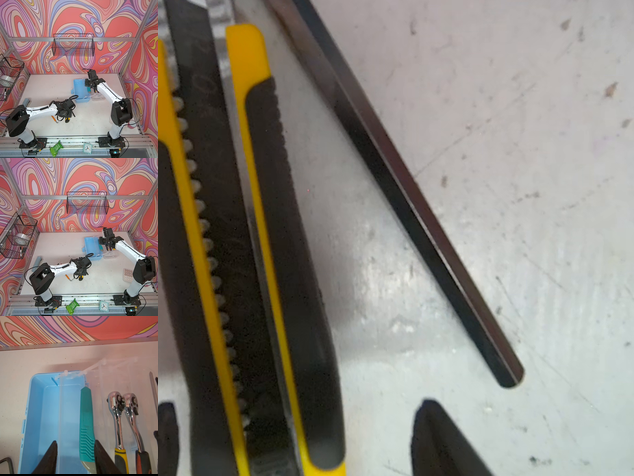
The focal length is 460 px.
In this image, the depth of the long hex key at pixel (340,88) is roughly four inches.
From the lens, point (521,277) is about five inches away.
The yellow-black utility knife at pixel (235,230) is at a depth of four inches.
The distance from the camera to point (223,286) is four inches.
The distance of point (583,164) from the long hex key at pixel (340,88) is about three inches.
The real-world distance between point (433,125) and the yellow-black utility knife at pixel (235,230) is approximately two inches.
